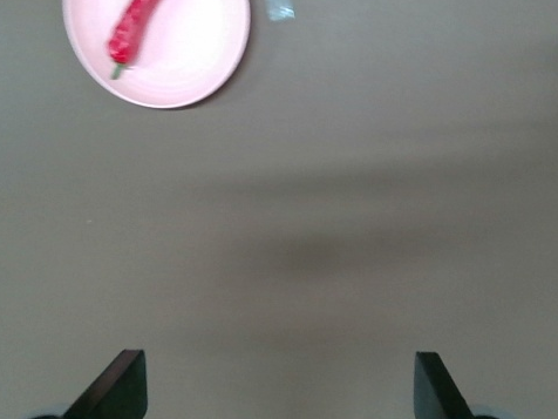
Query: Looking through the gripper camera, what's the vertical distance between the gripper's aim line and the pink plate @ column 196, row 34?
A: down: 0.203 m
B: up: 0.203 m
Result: B
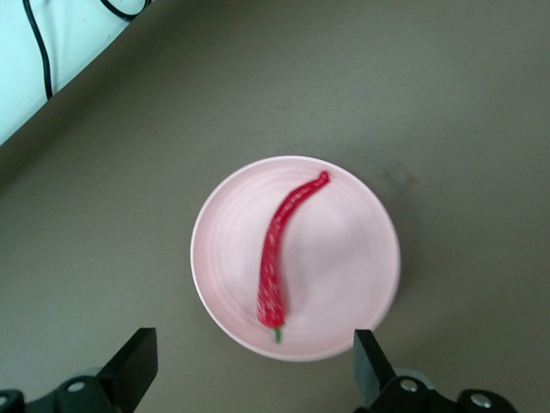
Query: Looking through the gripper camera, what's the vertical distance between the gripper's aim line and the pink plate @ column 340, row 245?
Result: up: 0.013 m
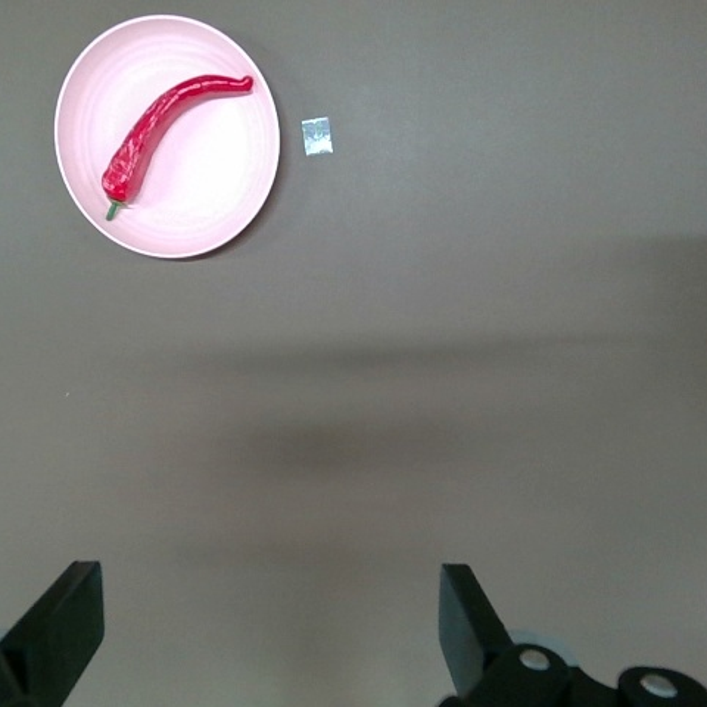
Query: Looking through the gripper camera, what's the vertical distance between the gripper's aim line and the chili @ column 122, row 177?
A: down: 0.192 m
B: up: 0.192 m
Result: B
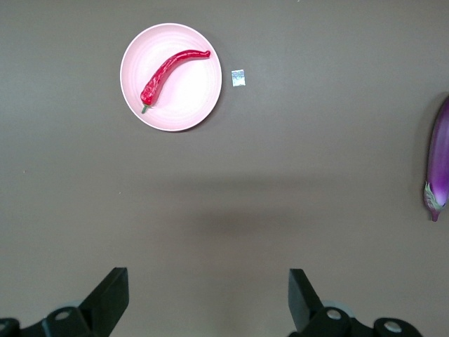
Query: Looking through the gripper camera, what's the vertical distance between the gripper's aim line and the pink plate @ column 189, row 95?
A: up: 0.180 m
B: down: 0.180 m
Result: A
